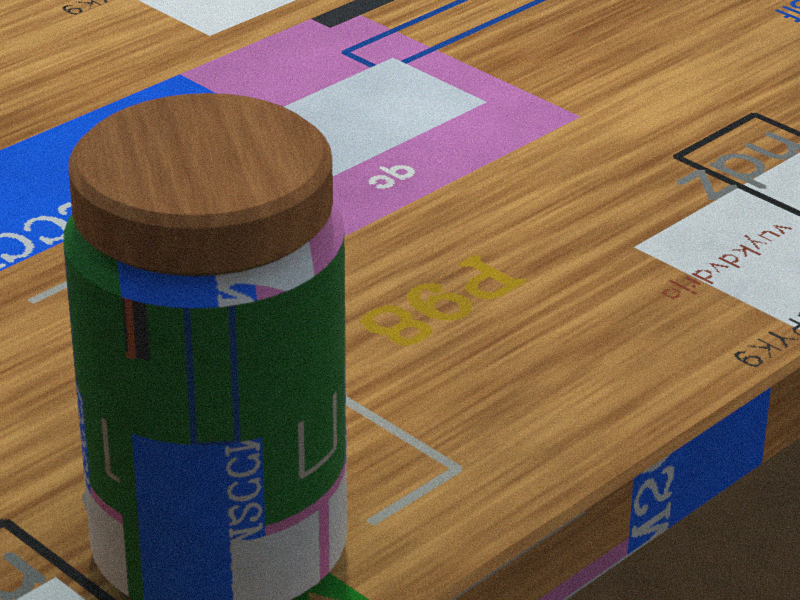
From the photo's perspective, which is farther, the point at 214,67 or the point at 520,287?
the point at 214,67

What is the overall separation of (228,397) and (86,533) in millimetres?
86

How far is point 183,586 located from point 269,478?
0.116 ft

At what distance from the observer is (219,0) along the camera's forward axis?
2.609 ft

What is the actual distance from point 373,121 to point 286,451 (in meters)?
0.245

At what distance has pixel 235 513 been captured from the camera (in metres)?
0.499

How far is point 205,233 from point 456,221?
21.8 cm

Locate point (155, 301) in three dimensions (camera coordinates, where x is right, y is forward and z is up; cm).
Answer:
(-5.1, 46.9, 0.0)

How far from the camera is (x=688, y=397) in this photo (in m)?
0.597

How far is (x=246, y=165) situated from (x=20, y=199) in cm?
21.9

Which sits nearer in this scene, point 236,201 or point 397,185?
point 236,201

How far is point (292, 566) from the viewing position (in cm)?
51.5

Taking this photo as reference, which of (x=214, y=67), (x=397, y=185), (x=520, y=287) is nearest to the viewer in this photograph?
(x=520, y=287)

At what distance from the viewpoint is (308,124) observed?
0.492 m

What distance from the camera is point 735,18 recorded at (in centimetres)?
78.6

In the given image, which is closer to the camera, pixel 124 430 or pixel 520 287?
pixel 124 430

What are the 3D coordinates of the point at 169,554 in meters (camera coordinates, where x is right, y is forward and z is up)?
(-0.052, 0.506, -0.057)

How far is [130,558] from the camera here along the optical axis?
0.513 m

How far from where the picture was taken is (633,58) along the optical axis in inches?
29.93

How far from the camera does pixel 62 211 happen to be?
26.56 inches

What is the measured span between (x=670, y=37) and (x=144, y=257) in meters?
0.350

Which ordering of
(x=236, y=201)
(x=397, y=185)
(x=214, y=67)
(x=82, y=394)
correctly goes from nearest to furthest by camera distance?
(x=236, y=201) → (x=82, y=394) → (x=397, y=185) → (x=214, y=67)

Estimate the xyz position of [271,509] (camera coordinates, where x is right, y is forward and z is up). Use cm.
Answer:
(-2.9, 50.2, -4.7)
